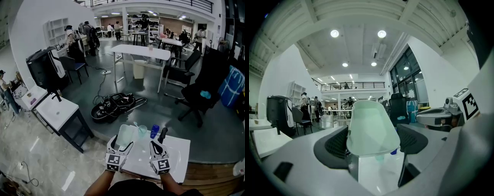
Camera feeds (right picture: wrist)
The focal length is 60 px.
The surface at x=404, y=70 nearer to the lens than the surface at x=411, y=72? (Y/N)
N.

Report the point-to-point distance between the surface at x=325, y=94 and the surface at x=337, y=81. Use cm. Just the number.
317

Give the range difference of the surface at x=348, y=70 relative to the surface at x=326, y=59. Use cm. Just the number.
167

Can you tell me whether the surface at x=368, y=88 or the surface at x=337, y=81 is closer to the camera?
surface at x=368, y=88

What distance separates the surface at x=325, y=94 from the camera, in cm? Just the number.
474

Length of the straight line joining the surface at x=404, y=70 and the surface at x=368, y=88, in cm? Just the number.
359

